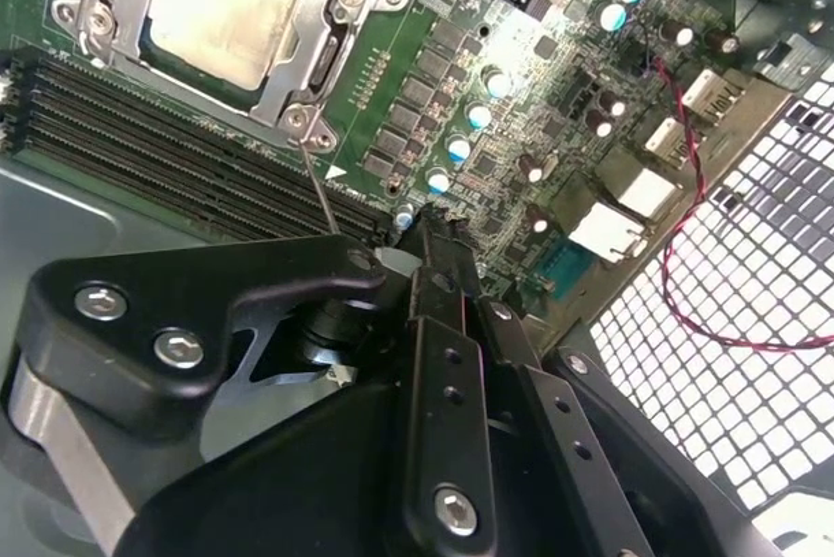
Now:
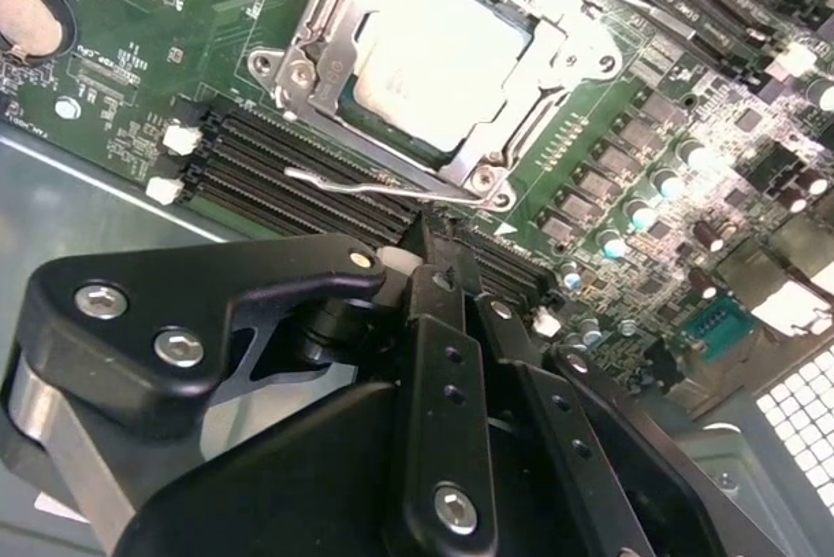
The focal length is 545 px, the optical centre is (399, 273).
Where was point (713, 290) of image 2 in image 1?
[543, 224]
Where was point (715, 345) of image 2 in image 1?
[561, 282]
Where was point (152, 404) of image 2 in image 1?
on the gripper
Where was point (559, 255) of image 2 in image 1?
[394, 197]
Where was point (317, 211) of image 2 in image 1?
[146, 160]
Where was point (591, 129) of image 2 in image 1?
[395, 63]
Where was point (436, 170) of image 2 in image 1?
[247, 111]
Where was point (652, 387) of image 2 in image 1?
hidden
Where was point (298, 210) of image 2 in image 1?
[128, 160]
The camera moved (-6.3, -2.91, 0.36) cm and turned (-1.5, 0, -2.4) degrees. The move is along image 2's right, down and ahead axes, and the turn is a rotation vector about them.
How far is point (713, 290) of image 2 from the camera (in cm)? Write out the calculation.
In image 1: (543, 224)
Lens distortion: small
Corrected for the turn = (543, 224) rotated by (1.5, 0, 2.4) degrees = (546, 216)
Disparity in x = 546 - 713 = -167 px
Pixels from centre = 546 - 399 = 147 px
Depth = (focal length * move right - pixels from centre * move ahead) / disparity = (545 * (-6.3) - 147 * 0.36) / (-167) = (-3433.5 - 52.92) / (-167) = -3486.42 / (-167) = 20.9 cm
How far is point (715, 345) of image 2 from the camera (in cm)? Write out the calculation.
In image 1: (561, 282)
Lens distortion: small
Corrected for the turn = (561, 282) rotated by (1.5, 0, 2.4) degrees = (561, 275)
Disparity in x = 561 - 715 = -154 px
Pixels from centre = 561 - 399 = 162 px
Depth = (focal length * move right - pixels from centre * move ahead) / disparity = (545 * (-6.3) - 162 * 0.36) / (-154) = (-3433.5 - 58.32) / (-154) = -3491.82 / (-154) = 22.7 cm
